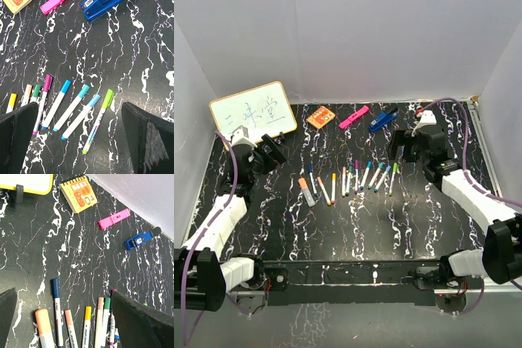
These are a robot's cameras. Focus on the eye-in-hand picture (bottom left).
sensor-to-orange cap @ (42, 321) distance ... 285 mm
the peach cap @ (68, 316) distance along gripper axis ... 64 mm
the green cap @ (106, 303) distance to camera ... 403 mm
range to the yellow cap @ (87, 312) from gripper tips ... 230 mm
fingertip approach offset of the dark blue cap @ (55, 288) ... 102 mm
